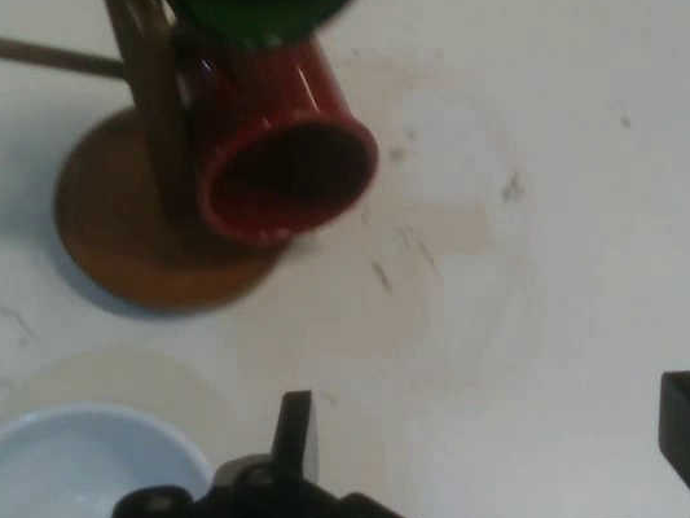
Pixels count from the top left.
Which one is more distant from the lens: the spot at (148, 350) or the spot at (588, 188)?
The spot at (588, 188)
I'd like the distance from the camera to the red mug at (278, 159).
18.2 inches
Quick one: depth of the spot at (558, 254)?
20.1 inches
